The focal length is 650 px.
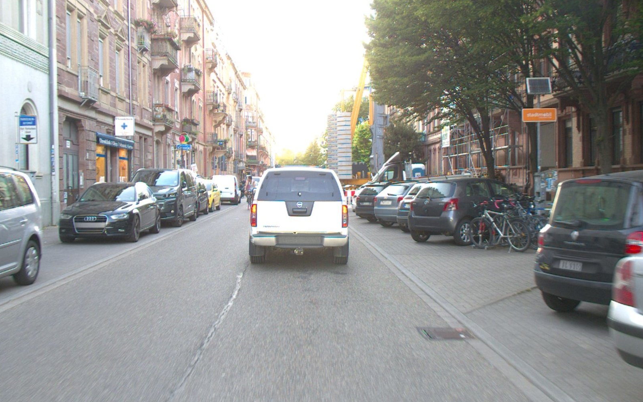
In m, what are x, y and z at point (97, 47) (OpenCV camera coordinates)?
(-8.97, -5.86, 25.75)

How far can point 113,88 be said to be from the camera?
1101 inches

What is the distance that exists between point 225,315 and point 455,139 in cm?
4346

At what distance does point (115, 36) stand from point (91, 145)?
633 cm

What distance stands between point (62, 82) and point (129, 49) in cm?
994

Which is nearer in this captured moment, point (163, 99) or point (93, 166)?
point (93, 166)

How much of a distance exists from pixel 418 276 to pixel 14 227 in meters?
6.07

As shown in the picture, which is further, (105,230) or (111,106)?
(111,106)

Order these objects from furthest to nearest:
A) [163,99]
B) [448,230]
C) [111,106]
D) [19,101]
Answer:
[163,99] > [111,106] > [19,101] > [448,230]

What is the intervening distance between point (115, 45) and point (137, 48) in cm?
338

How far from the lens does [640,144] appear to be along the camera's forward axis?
2289cm

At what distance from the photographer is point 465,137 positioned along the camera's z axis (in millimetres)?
46047

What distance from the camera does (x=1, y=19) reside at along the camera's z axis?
1709cm

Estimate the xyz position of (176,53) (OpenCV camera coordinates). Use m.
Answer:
(-8.56, -8.29, 37.94)

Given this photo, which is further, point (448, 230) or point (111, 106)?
point (111, 106)

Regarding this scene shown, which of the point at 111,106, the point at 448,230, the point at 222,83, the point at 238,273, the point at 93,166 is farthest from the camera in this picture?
the point at 222,83

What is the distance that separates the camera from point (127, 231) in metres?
15.5

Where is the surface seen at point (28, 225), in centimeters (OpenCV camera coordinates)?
(-412, 33, 909)

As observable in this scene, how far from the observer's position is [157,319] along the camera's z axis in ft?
23.5

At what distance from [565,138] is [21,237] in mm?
25713

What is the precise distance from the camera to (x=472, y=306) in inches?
319

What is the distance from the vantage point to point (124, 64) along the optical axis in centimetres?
2980

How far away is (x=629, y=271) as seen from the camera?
4504 mm
